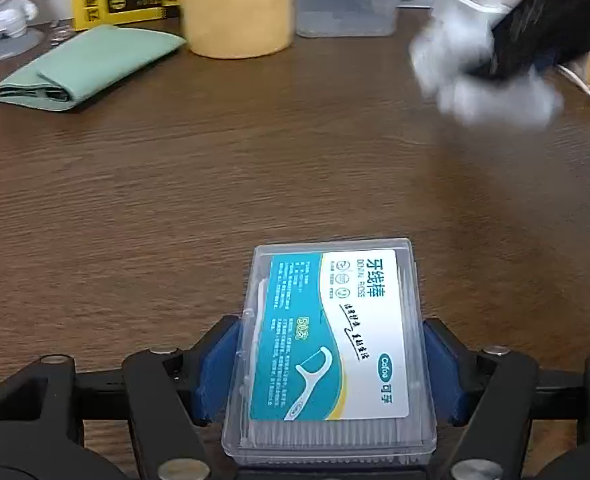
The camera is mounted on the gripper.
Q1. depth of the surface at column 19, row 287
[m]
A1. 0.193

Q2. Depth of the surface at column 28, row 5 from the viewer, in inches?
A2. 16.3

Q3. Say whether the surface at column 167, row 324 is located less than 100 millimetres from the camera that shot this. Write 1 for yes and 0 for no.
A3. 0

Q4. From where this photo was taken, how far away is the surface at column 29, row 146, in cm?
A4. 28.0

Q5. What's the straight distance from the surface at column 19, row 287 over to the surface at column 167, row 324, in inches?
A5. 2.9

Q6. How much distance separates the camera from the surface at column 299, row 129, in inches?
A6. 11.5

